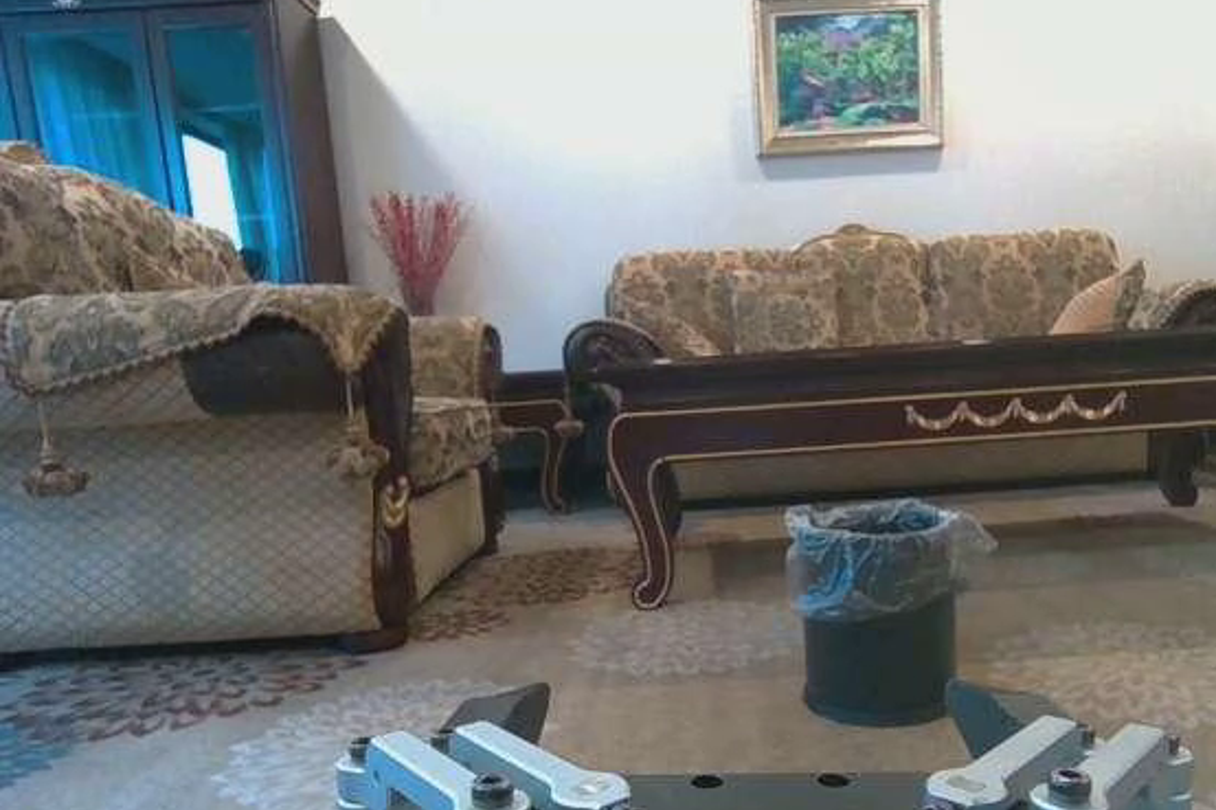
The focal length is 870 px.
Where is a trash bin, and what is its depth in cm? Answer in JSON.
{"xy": [879, 613], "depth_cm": 115.9}
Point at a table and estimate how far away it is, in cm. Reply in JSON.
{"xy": [1010, 394], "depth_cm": 176.9}
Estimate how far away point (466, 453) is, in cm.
201.3
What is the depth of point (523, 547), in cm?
252.7
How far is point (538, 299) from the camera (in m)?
3.767
